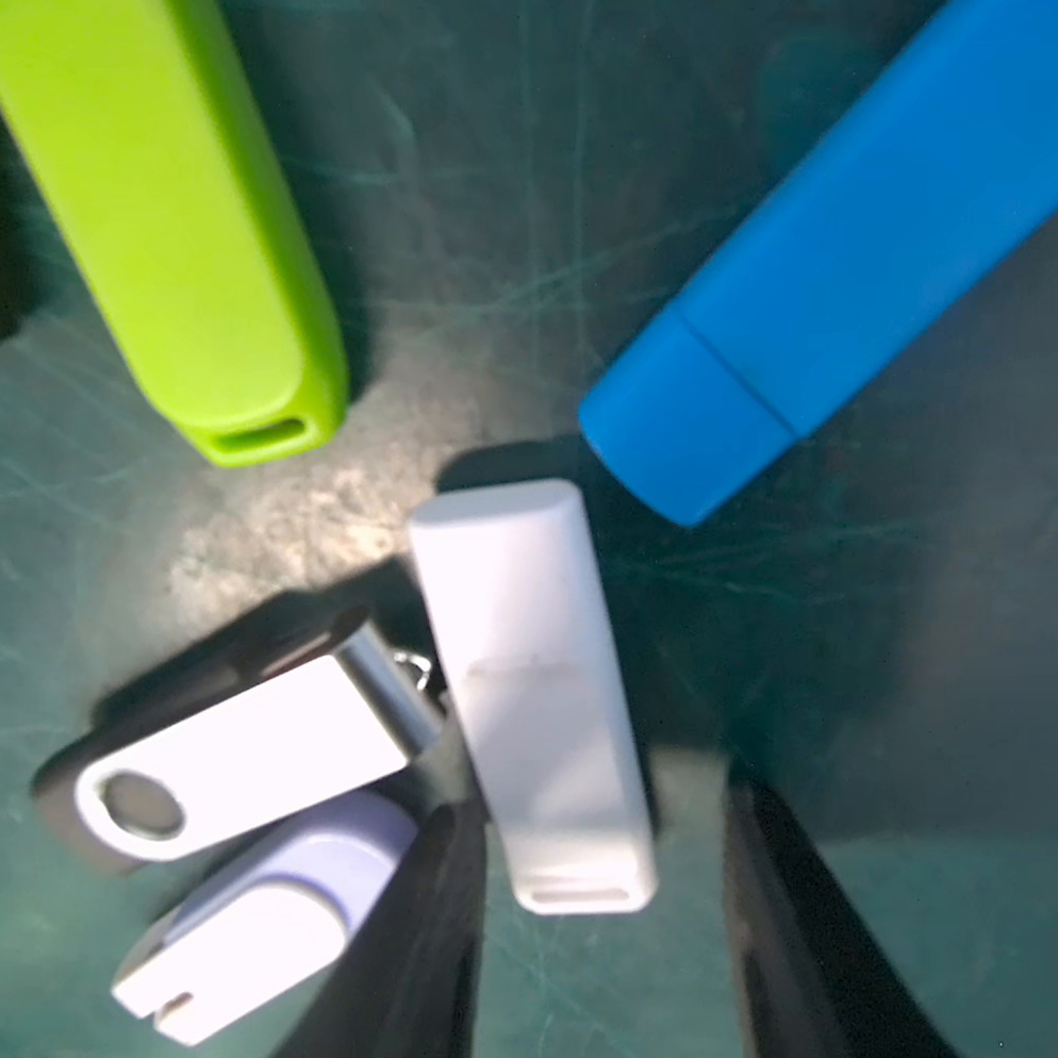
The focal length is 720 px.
Could a parallel gripper set to 0.8 cm close around the white plastic flash drive @ (x=505, y=543)?

no

What's the as-the-crow-flies distance from the white plastic flash drive @ (x=505, y=543) to the blue usb flash drive @ (x=1008, y=103)?

6 cm

